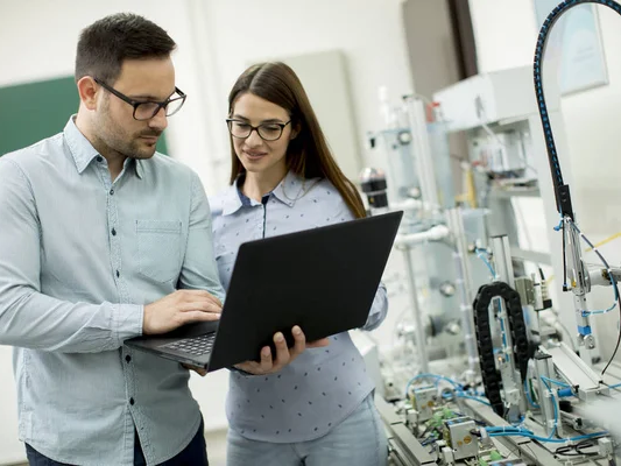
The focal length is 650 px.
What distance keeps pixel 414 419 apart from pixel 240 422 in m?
0.67

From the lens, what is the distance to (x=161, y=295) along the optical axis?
130cm

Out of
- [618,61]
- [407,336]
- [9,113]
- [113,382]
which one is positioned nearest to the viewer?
[113,382]

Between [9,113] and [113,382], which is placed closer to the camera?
[113,382]

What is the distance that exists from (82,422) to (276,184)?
680 mm

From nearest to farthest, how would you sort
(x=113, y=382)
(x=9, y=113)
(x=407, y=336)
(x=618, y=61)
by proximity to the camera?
1. (x=113, y=382)
2. (x=618, y=61)
3. (x=407, y=336)
4. (x=9, y=113)

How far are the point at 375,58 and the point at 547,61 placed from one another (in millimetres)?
1906

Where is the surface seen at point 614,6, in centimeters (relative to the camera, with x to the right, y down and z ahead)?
(61, -46, 131)

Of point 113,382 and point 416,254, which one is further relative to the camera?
point 416,254

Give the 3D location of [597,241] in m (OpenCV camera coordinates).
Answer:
(1.13, 0.03, 2.56)

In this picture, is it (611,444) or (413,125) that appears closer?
(611,444)

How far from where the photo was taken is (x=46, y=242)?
1187 mm

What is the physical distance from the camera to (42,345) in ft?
3.69

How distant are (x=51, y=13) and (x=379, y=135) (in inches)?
86.6

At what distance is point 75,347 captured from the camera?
1.13 metres

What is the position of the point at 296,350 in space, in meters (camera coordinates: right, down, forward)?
(-0.02, 0.20, 1.14)

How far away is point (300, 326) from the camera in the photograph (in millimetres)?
1122

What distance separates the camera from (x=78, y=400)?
120 cm

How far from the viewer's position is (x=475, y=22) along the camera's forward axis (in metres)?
3.71

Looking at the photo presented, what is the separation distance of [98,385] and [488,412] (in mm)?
1086

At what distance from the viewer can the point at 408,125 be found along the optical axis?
2.74m

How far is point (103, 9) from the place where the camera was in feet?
12.5

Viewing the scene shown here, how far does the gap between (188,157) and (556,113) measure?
227 cm
